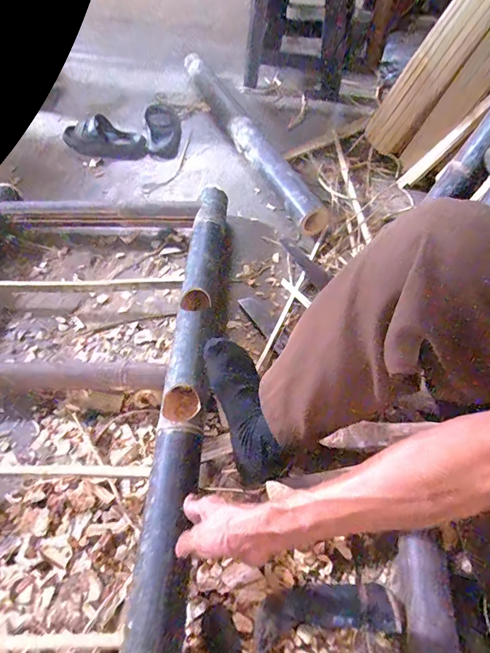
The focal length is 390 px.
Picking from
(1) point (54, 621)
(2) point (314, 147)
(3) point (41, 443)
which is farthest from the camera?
(2) point (314, 147)

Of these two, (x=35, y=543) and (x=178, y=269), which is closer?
(x=35, y=543)

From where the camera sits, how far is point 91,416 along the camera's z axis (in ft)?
2.212

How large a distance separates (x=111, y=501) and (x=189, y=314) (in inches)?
12.88

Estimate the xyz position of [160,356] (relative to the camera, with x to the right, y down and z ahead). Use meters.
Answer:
(-0.163, 0.058, 0.746)

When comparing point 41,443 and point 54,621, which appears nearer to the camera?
point 54,621

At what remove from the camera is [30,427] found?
2.185ft

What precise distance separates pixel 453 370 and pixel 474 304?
0.212 ft

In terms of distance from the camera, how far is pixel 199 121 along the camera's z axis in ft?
3.948

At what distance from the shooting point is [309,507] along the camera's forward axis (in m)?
0.370

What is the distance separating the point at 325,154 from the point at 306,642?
1.078 metres

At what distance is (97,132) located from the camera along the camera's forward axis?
44.67 inches

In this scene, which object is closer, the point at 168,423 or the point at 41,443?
the point at 168,423

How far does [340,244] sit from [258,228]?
20.1cm

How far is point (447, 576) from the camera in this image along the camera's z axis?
470 millimetres

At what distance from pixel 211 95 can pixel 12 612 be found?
4.543 feet

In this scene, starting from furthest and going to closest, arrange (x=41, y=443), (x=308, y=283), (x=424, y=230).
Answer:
1. (x=308, y=283)
2. (x=41, y=443)
3. (x=424, y=230)

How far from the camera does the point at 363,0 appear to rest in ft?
4.980

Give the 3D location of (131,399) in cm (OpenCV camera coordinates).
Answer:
(-20.2, 13.0, 69.3)

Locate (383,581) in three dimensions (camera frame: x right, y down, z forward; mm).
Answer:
(194, 357, 545)

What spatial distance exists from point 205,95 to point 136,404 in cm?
109.2

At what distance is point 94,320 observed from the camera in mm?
811

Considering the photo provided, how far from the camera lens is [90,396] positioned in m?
0.694
